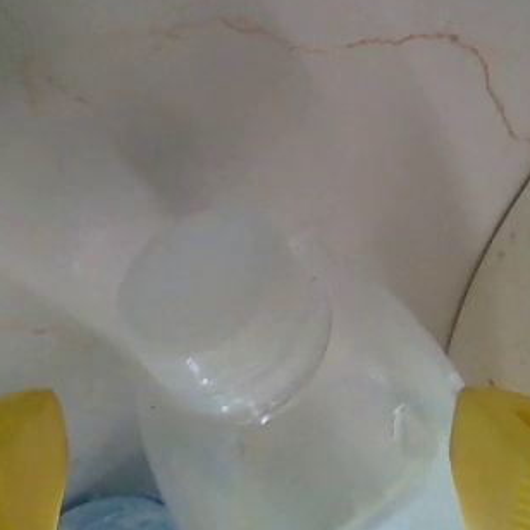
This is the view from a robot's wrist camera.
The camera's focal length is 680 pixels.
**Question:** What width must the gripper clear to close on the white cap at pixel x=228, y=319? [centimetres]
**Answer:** 4.2 centimetres

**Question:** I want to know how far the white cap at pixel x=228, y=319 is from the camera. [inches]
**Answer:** 6.0 inches

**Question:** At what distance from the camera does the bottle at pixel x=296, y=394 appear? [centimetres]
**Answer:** 16.7 centimetres

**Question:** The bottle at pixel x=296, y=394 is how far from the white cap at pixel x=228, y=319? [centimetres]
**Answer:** 3.1 centimetres

